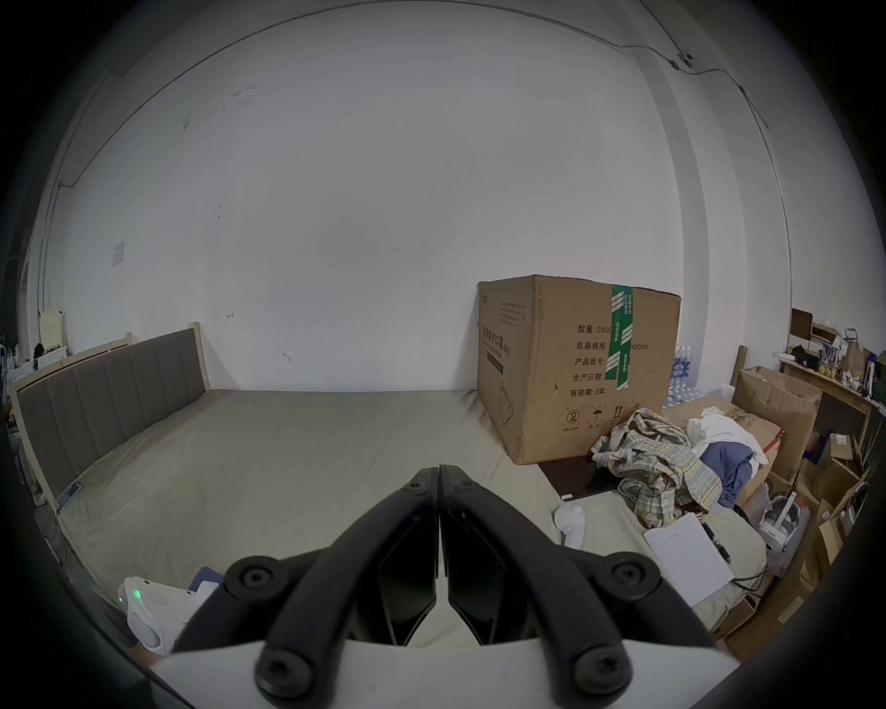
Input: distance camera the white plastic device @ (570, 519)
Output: 16.5 inches
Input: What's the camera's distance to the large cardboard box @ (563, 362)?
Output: 23.5 inches
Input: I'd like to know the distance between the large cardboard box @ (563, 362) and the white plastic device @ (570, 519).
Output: 14.2 inches
